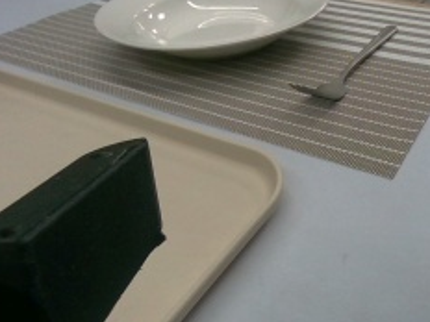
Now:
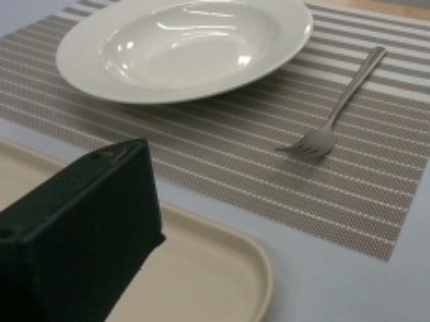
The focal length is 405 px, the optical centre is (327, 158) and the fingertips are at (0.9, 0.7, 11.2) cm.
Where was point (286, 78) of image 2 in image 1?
[302, 48]
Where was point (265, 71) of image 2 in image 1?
[282, 29]
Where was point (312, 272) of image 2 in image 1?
[319, 186]
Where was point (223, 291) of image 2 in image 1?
[234, 195]
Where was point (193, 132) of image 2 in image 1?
[214, 84]
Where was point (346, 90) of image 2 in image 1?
[357, 56]
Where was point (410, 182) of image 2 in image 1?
[416, 122]
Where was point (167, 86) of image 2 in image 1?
[192, 44]
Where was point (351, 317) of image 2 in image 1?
[355, 219]
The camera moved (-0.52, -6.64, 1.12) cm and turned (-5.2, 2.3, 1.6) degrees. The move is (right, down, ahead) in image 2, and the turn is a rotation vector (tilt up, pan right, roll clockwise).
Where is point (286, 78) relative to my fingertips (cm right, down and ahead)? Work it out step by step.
In image 1: (302, 48)
Lens distortion: small
Corrected for the turn = (302, 48) rotated by (5.2, -2.3, -1.6) degrees = (281, 8)
Parallax in y = 8 - 78 = -70 px
Pixels from centre = 8 - 158 = -150 px
Depth = (focal length · move down - pixels from centre · move ahead) / parallax = (405 · (-6.64) - (-150) · 1.12) / (-70) = (-2689.2 - (-168)) / (-70) = -2521.2 / (-70) = 36.0 cm
Right of the camera = (x - centre x) · depth / focal length = (286 - 327) · 36.0 / 405 = -3.6 cm
Down from the camera = (y - centre y) · depth / focal length = (78 - 158) · 36.0 / 405 = -7.1 cm
Offset = (right, down, depth) - fingertips = (-3.6, -7.1, 36.0) - (0.9, 0.7, 11.2) = (-4.5, -7.8, 24.8) cm
Would the fingertips close on that exact spot? no
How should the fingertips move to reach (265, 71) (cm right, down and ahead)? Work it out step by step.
In image 1: (282, 29)
Lens distortion: small
Corrected for the turn = (282, 29) rotated by (5.2, -2.3, -1.6) degrees = (259, -12)
Parallax in y = -12 - 71 = -83 px
Pixels from centre = -12 - 158 = -170 px
Depth = (focal length · move down - pixels from centre · move ahead) / parallax = (405 · (-6.64) - (-170) · 1.12) / (-83) = (-2689.2 - (-190.4)) / (-83) = -2498.8 / (-83) = 30.1 cm
Right of the camera = (x - centre x) · depth / focal length = (265 - 327) · 30.1 / 405 = -4.6 cm
Down from the camera = (y - centre y) · depth / focal length = (71 - 158) · 30.1 / 405 = -6.5 cm
Offset = (right, down, depth) - fingertips = (-4.6, -6.5, 30.1) - (0.9, 0.7, 11.2) = (-5.5, -7.2, 18.9) cm
Would the fingertips close on that exact spot? no
